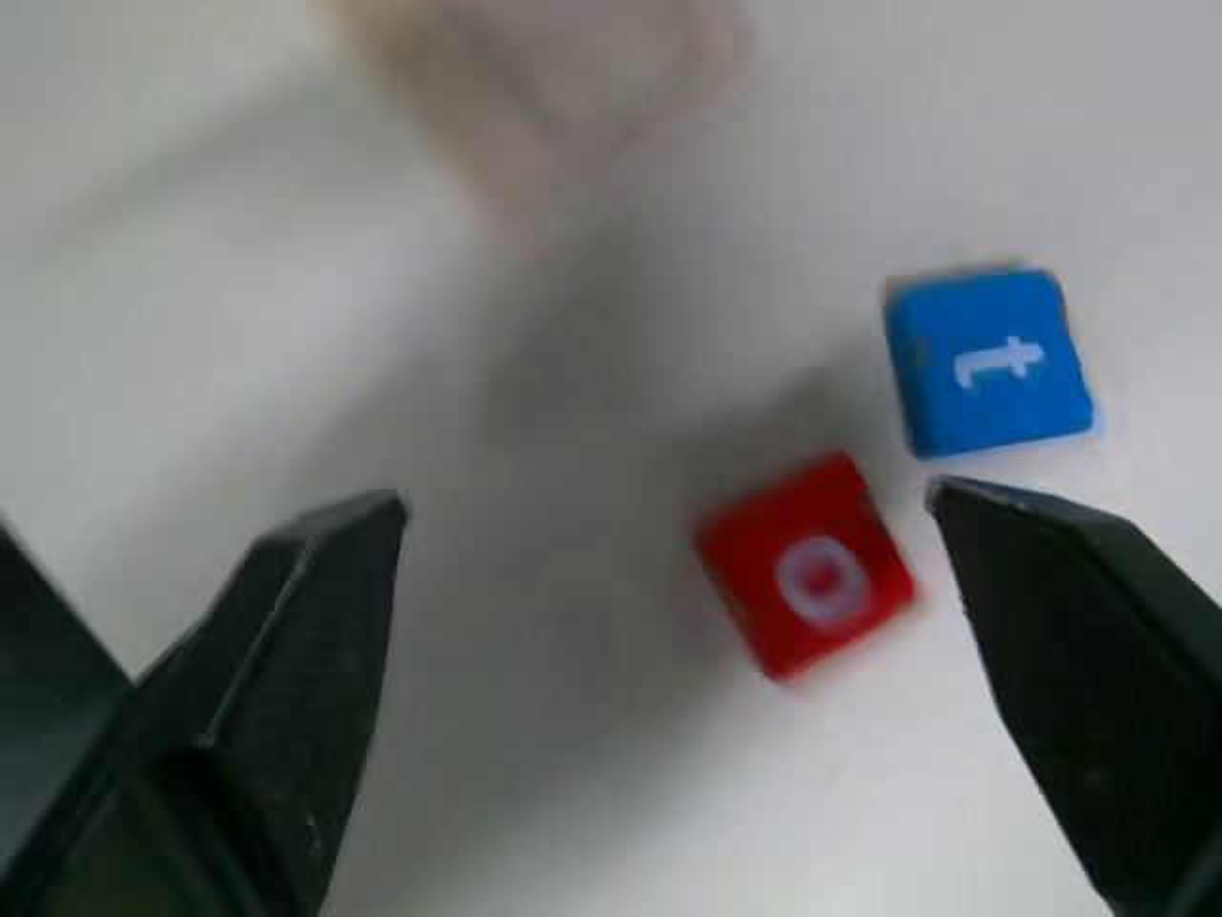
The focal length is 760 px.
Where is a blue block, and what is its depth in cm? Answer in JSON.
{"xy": [986, 362], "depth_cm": 13.7}
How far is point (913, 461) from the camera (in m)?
0.143
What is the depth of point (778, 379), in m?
0.142
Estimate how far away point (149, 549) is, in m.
0.131
